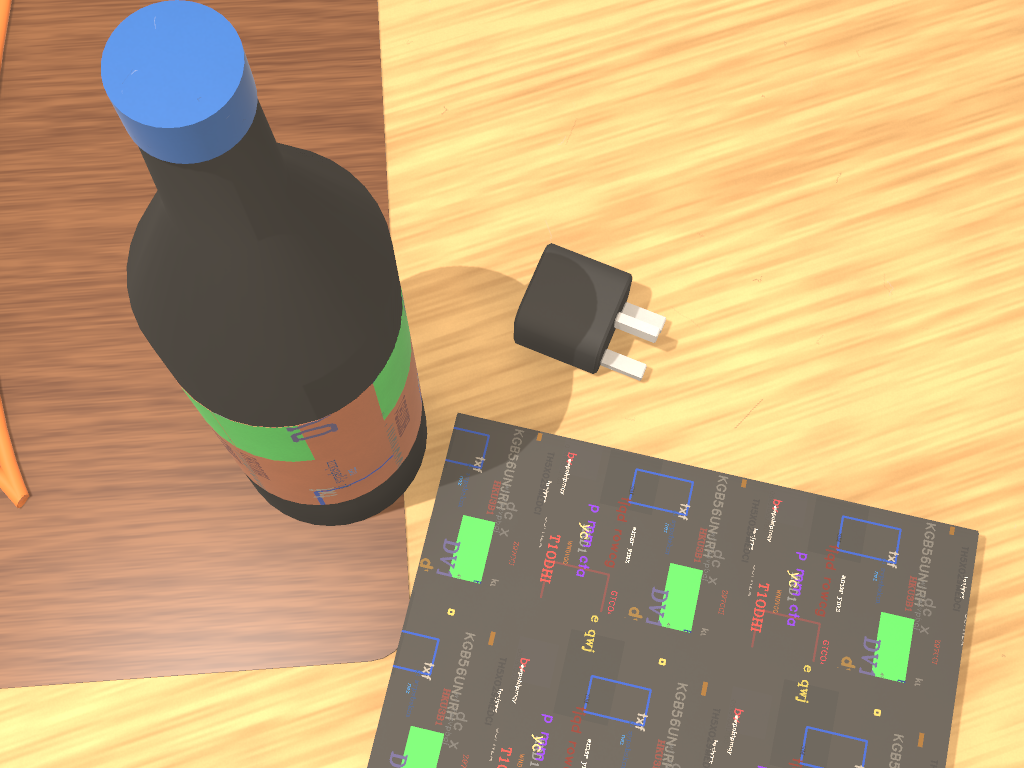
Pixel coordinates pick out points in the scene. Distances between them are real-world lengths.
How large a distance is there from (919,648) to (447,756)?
183mm

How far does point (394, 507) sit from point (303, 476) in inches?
3.55

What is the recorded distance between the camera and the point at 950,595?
561mm

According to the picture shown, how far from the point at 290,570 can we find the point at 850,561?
21.9 cm

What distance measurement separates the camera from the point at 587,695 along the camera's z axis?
1.802 ft

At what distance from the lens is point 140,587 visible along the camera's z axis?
0.576 meters

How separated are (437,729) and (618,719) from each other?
68mm

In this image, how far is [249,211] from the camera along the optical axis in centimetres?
34.8

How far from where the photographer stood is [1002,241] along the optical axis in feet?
2.040

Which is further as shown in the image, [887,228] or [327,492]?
[887,228]

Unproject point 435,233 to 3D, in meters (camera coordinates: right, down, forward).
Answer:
(-0.033, -0.064, 0.622)

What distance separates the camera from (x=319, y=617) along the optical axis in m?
0.573

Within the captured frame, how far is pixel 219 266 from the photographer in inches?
14.46

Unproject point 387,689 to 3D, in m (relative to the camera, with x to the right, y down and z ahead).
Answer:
(-0.047, 0.115, 0.549)

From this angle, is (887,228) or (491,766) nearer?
(491,766)

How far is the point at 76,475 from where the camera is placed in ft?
1.931

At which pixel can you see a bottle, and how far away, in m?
(264, 277), 0.372 m
